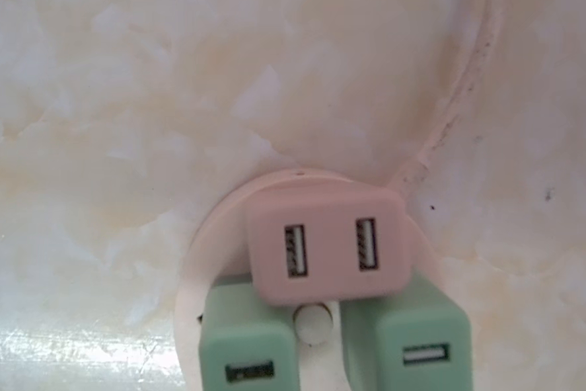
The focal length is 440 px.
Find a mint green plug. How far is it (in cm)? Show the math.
Position in the image: (248, 358)
Edges: (202, 383), (298, 375)
Size in the image = √((298 - 202)² + (383 - 375)²) = 96 px
Real size ≈ 2.5 cm
Depth = focal length × real size / size in the image = 440 × 2.5 / 96 = 11.5 cm
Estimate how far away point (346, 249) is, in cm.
11.2
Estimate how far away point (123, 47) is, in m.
0.179
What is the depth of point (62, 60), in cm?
17.8
